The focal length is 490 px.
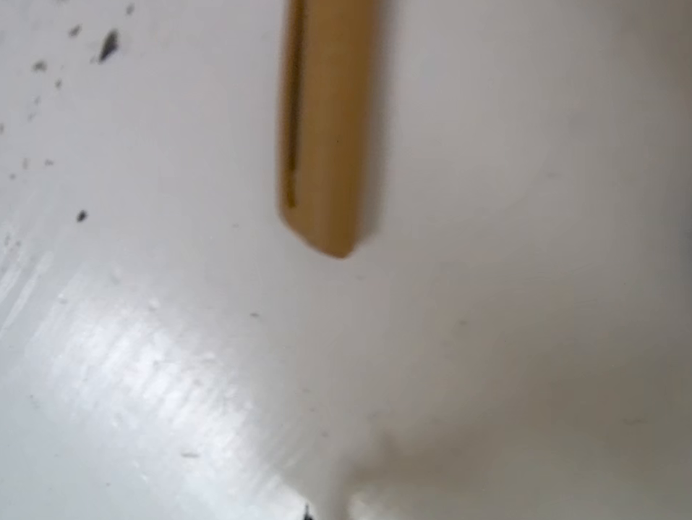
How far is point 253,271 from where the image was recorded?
0.10 m

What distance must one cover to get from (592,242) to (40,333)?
0.396ft

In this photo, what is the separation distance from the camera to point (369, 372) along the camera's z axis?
0.11 metres

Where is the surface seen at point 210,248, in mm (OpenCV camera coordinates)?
(-29, -2, 103)

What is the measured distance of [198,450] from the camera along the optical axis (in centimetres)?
10.8

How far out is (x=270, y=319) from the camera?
0.10 m

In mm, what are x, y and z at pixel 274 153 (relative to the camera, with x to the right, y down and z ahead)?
(-15, -20, 101)

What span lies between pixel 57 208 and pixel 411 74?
78mm

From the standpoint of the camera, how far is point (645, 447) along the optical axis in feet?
0.35

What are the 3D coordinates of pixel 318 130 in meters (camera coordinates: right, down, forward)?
(-0.005, -0.022, 0.092)

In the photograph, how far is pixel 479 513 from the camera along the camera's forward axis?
109 millimetres

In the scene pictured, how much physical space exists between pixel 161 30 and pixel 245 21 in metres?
0.02

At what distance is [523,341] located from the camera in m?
0.10

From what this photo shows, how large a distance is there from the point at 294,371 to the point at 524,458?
0.05 meters

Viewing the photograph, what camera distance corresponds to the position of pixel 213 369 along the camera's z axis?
106 mm

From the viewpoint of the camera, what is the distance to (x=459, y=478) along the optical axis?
10.8 centimetres

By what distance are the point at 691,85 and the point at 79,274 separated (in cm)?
12.8
